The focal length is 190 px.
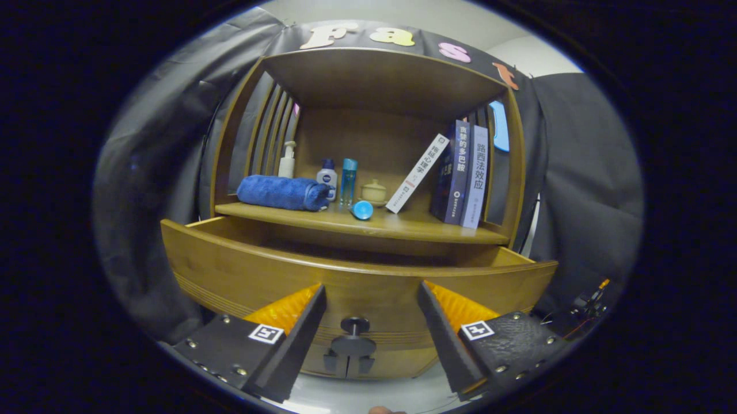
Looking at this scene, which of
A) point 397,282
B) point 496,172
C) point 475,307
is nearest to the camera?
point 475,307

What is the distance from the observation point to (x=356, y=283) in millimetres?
143

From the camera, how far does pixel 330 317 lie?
146 mm

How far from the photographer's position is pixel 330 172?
0.523m

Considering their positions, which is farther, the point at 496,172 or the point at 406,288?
the point at 496,172

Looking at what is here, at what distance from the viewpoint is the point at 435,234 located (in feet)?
0.914

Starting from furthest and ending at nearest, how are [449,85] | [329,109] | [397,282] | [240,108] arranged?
[329,109] > [449,85] > [240,108] > [397,282]

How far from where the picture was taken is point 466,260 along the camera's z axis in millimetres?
385

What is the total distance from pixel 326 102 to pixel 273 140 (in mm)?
242

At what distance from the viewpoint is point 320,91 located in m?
0.426

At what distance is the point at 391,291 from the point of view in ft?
0.477

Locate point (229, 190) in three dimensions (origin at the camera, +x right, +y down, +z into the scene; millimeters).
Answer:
(-530, -104, 539)

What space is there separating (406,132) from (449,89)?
0.256 m

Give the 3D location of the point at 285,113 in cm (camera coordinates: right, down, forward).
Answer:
(-26.4, -34.9, 44.4)

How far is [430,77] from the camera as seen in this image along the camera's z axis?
307 millimetres

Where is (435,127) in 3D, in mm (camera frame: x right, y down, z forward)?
(220, -358, 581)

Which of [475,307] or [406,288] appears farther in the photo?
[406,288]

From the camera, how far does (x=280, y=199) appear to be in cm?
30.9

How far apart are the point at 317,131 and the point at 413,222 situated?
1.571 ft

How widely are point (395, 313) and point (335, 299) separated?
2.18 inches

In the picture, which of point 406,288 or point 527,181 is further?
point 527,181

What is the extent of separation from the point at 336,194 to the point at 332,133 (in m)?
0.245

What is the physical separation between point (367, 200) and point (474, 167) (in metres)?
0.291
